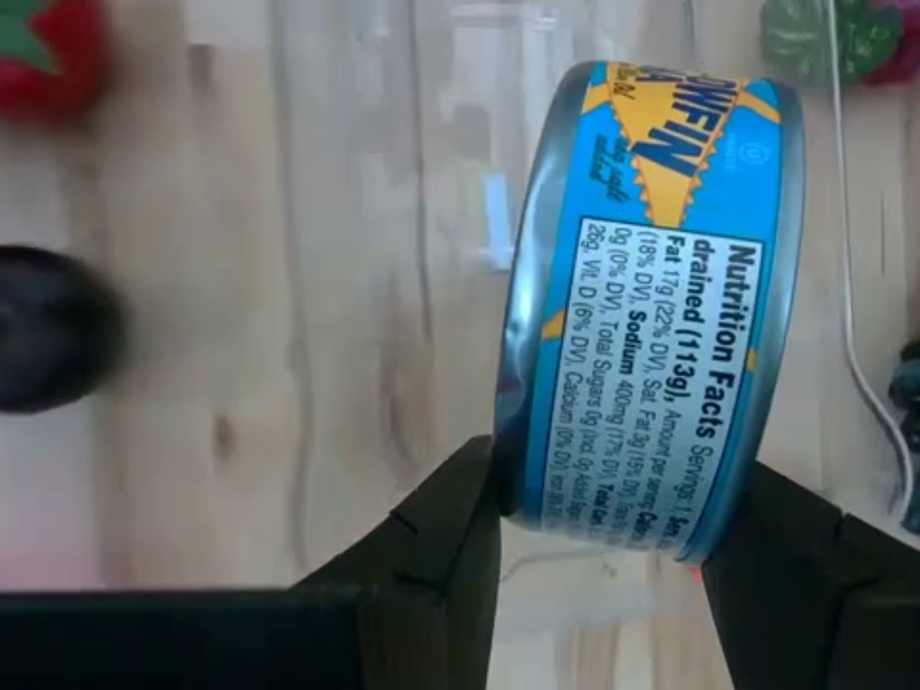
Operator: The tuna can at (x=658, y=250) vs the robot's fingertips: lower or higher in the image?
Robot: higher
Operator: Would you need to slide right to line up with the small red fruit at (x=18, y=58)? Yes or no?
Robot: no
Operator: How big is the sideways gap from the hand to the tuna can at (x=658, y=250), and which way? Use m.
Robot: right by 0.004 meters
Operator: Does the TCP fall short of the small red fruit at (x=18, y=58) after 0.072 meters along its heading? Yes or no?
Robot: yes
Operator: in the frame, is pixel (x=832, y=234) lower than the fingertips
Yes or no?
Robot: no
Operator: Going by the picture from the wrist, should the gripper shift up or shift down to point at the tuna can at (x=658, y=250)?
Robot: up
